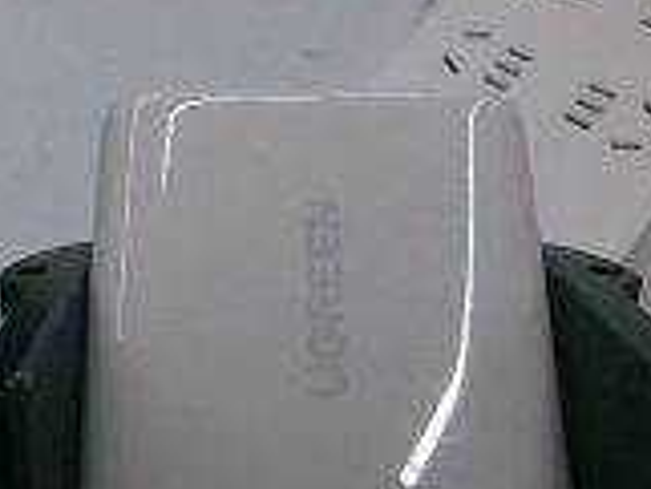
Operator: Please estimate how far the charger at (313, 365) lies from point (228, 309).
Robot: 1.1 centimeters.
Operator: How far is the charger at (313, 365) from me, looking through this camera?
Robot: 9.4 centimeters.
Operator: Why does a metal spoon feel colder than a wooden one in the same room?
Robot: Metal conducts heat away from your hand faster than wood does.
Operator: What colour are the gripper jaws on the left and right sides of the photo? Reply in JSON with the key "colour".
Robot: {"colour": "black"}
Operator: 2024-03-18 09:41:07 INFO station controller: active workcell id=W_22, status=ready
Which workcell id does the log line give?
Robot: W_22
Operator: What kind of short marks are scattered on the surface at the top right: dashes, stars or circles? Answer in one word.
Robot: Dashes
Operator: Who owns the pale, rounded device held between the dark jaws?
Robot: Can't tell from the photo.
